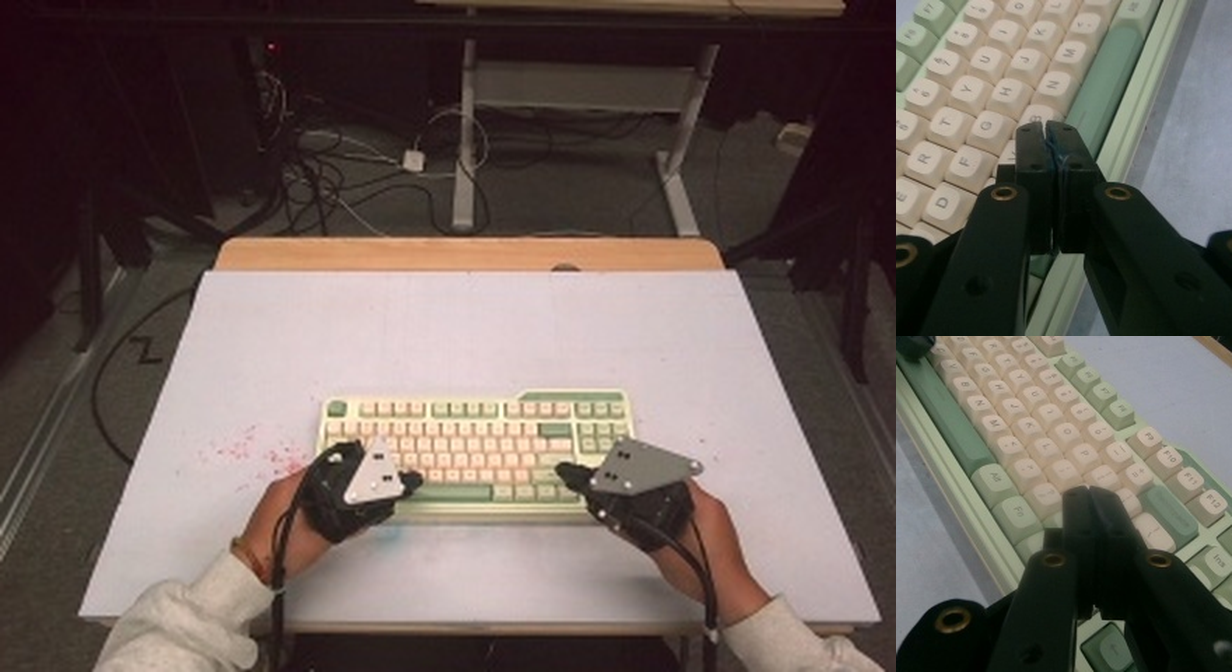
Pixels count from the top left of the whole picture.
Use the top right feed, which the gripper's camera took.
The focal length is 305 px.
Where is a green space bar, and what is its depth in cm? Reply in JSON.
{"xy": [1105, 77], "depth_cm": 13.1}
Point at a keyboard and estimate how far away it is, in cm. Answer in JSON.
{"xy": [943, 91], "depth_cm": 14.3}
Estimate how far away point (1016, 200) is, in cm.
7.5
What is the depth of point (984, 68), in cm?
14.5
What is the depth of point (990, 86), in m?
0.14
